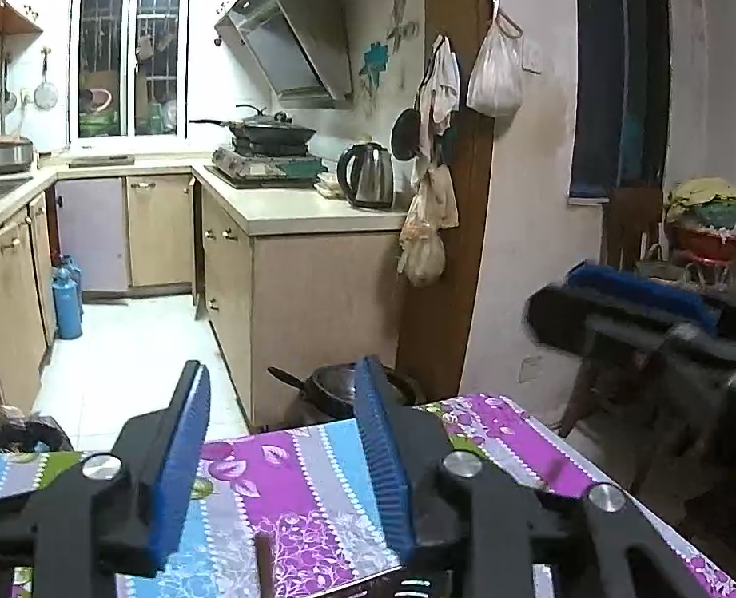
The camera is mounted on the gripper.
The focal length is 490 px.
Pixel (206,360) has a depth from the camera of 2.10 metres.
The range from the camera to pixel (4,297) is 1.26 metres.
A string stretched from pixel (40,95) to pixel (368,276) would measure 2.39 metres.
Depth comparison of pixel (332,261) and pixel (165,85): the farther is pixel (165,85).
Taking depth into account, pixel (206,360) and pixel (217,162) are 0.94 metres apart.
Measured in 3D, the distance from pixel (4,297) to pixel (165,85) is 2.08 metres.
Between pixel (217,162) and pixel (368,276), the one lying at greater depth is pixel (217,162).
The camera sees pixel (40,95) at a depth of 2.30 metres.
